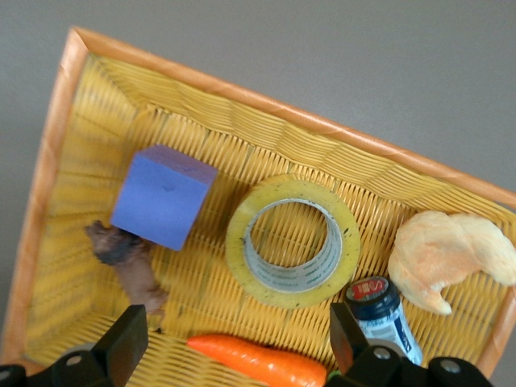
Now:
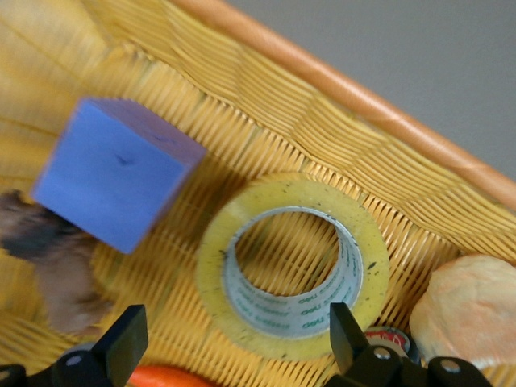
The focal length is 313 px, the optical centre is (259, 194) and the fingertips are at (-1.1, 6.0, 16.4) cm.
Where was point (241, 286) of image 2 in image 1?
[259, 263]
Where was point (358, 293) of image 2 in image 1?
[340, 251]
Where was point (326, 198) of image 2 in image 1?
[305, 190]
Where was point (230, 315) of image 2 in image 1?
[255, 282]
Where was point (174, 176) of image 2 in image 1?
[201, 193]
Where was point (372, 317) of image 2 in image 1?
[354, 267]
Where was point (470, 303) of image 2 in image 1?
[421, 245]
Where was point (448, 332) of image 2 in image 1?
[411, 269]
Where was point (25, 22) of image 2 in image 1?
[85, 108]
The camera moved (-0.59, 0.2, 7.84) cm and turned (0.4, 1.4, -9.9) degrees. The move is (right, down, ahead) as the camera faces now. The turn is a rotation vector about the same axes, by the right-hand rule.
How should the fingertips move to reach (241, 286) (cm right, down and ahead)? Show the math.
Match in image 1: (259, 263)
Lens distortion: small
Without the rotation = (259, 263) rotated by (-0.4, -1.4, 9.9) degrees = (239, 264)
Disparity in y = 264 − 286 = -22 px
Pixels from centre = 264 − 194 = 70 px
Depth = (focal length × move down − pixels from centre × move ahead) ÷ disparity = (313 × 0.2 − 70 × 7.84) ÷ (-22) = (62.6 − 548.8) ÷ (-22) = -486.2 ÷ (-22) = 22.1 cm
Right of the camera = (x − centre x) × depth ÷ focal length = (241 − 259) × 22.1 ÷ 313 = -1.3 cm
Down from the camera = (y − centre y) × depth ÷ focal length = (286 − 194) × 22.1 ÷ 313 = 6.5 cm
Offset = (right, down, depth) − fingertips = (-1.3, 6.5, 22.1) − (-1.1, 6.0, 16.4) = (-0.2, 0.5, 5.7) cm
Would closing now pinch that exact spot? no
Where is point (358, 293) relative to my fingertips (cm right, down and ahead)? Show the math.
Match in image 1: (340, 251)
Lens distortion: small
Without the rotation = (340, 251) rotated by (-0.4, -1.4, 9.9) degrees = (321, 265)
Disparity in x = 321 − 358 = -37 px
Pixels from centre = 321 − 259 = 62 px
Depth = (focal length × move right − pixels from centre × move ahead) ÷ disparity = (313 × (-0.59) − 62 × 7.84) ÷ (-37) = (-184.67 − 486.08) ÷ (-37) = -670.75 ÷ (-37) = 18.1 cm
Right of the camera = (x − centre x) × depth ÷ focal length = (358 − 259) × 18.1 ÷ 313 = 5.7 cm
Down from the camera = (y − centre y) × depth ÷ focal length = (293 − 194) × 18.1 ÷ 313 = 5.7 cm
Offset = (right, down, depth) − fingertips = (5.7, 5.7, 18.1) − (-1.1, 6.0, 16.4) = (6.8, -0.3, 1.7) cm
Would closing now pinch that exact spot? no
